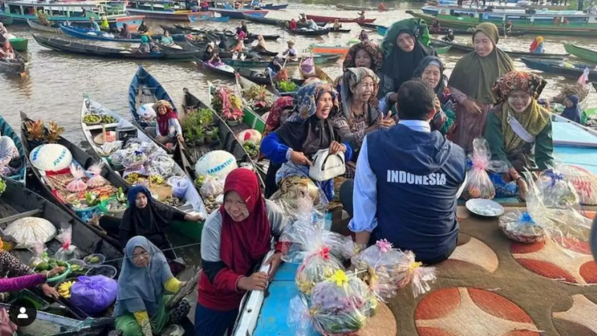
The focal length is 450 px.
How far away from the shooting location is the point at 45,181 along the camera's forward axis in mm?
7137

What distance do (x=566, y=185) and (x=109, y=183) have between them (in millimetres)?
6458

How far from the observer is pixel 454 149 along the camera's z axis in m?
2.74

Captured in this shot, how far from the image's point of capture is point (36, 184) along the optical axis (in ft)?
24.5

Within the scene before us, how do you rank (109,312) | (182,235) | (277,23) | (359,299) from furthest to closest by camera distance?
(277,23), (182,235), (109,312), (359,299)

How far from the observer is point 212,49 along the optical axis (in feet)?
53.2

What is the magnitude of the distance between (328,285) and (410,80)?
1.34m

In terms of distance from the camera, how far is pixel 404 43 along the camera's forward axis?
4797 mm

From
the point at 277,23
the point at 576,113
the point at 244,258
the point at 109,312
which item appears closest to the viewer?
the point at 244,258

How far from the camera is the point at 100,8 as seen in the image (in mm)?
24703

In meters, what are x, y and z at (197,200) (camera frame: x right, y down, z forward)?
(-1.46, 0.47, 6.45)

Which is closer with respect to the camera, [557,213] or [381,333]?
[381,333]

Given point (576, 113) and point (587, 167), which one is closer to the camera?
point (587, 167)

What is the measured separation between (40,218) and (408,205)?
535cm

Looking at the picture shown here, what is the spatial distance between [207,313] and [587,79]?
15297 millimetres

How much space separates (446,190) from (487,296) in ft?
2.26

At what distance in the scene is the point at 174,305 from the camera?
4.59 metres

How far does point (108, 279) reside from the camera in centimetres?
486

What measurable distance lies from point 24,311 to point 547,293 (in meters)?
4.57

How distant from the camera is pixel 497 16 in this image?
80.0 ft

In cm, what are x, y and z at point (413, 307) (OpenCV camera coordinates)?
(67, 81, 260)

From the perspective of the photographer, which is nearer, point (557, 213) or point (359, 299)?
point (359, 299)

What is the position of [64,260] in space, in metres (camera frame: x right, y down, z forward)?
(-2.86, 1.13, 5.45)
